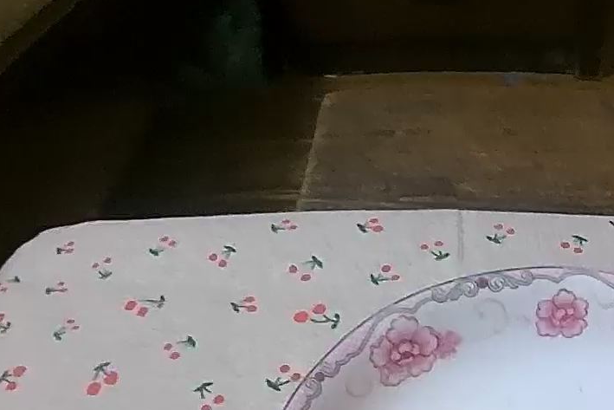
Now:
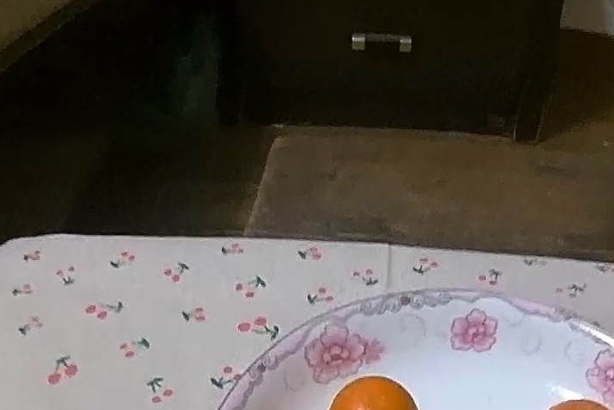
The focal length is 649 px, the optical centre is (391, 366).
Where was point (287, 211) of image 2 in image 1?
[342, 175]
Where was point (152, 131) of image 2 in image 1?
[197, 93]
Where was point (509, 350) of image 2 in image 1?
[602, 333]
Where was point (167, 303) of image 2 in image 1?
[214, 294]
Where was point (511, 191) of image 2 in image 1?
[587, 140]
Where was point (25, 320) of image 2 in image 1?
[60, 323]
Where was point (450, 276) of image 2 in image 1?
[530, 246]
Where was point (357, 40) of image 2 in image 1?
out of view
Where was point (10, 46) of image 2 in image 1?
[28, 24]
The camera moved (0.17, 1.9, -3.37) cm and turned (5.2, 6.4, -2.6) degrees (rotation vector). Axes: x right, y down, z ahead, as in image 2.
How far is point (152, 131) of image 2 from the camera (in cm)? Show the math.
In image 1: (197, 93)
Lens distortion: too large to triangulate
Depth by eye ≈ 74.3 cm
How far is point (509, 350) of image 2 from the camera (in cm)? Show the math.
In image 1: (602, 333)
Lens distortion: too large to triangulate
Depth by eye ≈ 26.6 cm
